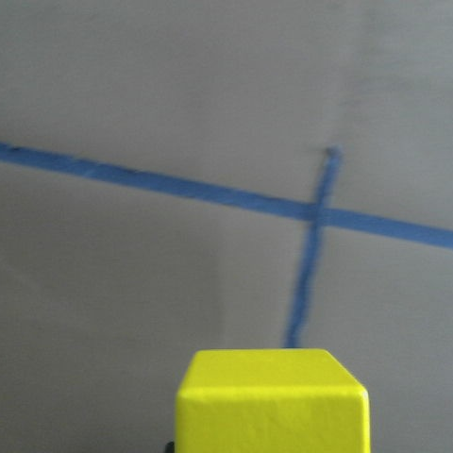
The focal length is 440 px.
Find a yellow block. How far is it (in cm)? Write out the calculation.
Position in the image: (244, 400)
Edges: (176, 401), (367, 401)
Size in pixels = 367 - 176 = 191 px
True size ~ 4.9 cm
Distance from the camera = focal length * true size / size in pixels = 440 * 4.9 / 191 = 11.3 cm
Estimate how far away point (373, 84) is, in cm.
22.5
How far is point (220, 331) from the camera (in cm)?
21.5
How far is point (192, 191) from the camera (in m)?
0.22
